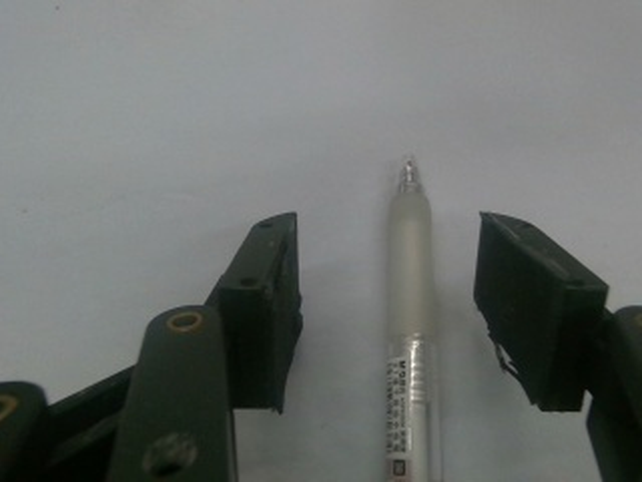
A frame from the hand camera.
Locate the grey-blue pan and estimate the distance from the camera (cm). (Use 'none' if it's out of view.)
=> none
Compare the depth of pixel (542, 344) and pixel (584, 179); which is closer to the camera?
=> Pixel (542, 344)
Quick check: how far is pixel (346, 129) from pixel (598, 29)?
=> About 11.2 cm
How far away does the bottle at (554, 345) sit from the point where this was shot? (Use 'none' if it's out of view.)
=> none
